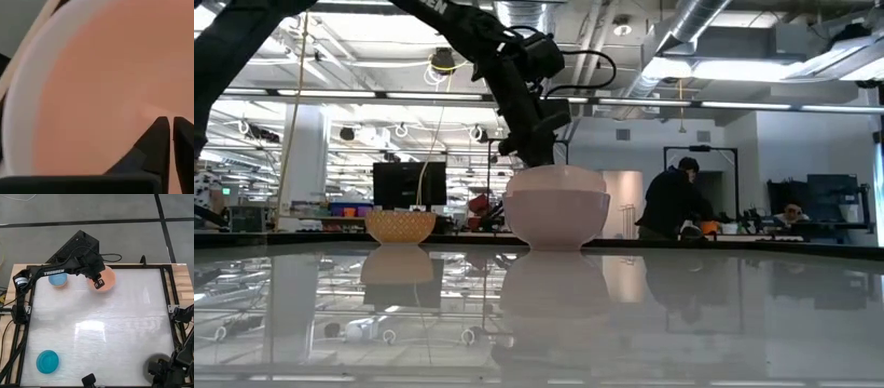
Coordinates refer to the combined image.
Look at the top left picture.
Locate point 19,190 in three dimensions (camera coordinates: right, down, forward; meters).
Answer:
(-0.011, 0.014, 0.039)

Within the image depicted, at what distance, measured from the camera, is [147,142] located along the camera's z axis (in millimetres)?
77

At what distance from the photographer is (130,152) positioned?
0.234 ft

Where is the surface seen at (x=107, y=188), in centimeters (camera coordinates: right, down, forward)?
(0.2, 1.4, 3.6)

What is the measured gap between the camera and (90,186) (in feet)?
0.120

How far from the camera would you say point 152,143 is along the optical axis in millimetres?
75

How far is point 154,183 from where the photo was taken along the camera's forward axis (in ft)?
0.113

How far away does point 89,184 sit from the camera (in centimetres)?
3.7

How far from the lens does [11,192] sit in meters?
0.040

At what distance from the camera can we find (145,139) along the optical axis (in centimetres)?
7.9

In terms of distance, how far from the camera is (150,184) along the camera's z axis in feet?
0.113
